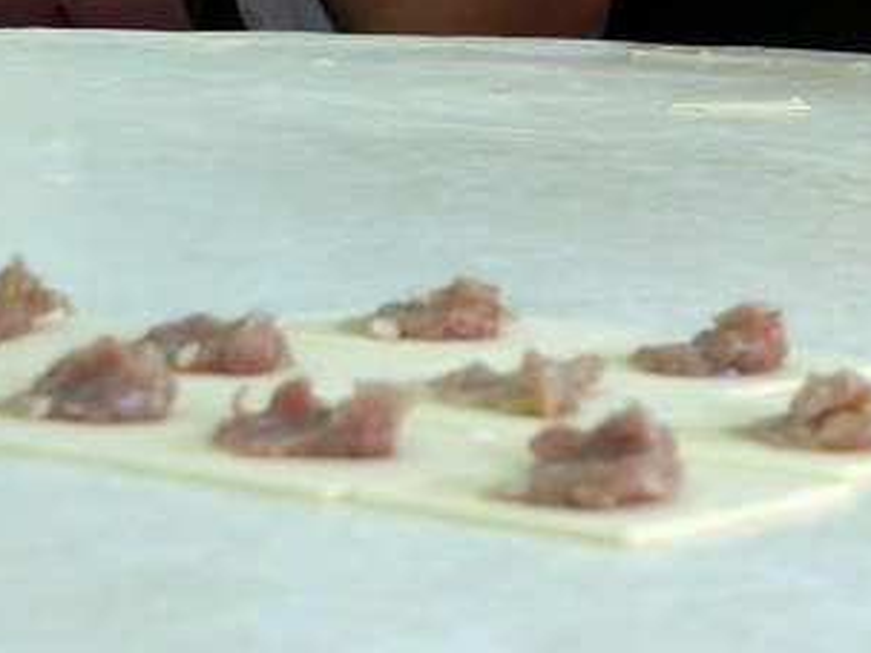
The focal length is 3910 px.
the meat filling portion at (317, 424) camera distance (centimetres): 57.6
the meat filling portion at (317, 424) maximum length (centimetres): 2.8
